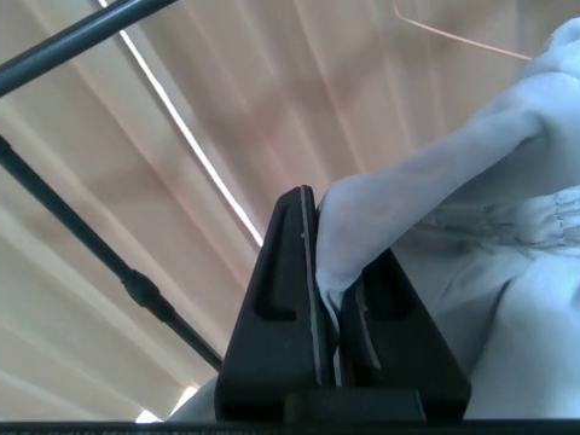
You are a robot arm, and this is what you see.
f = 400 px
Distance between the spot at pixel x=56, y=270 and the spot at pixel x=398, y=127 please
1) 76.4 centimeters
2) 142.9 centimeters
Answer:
1)
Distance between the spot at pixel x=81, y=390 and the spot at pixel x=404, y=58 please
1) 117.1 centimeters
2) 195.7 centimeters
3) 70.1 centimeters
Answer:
1)
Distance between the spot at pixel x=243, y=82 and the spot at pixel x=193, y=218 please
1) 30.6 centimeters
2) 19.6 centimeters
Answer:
1)
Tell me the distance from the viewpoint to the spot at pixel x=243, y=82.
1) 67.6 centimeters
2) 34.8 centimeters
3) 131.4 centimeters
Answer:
1)
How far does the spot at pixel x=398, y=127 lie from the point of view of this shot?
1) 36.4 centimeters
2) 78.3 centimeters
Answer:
2)
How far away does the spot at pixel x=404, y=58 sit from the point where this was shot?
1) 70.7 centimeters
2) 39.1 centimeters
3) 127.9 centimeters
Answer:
1)
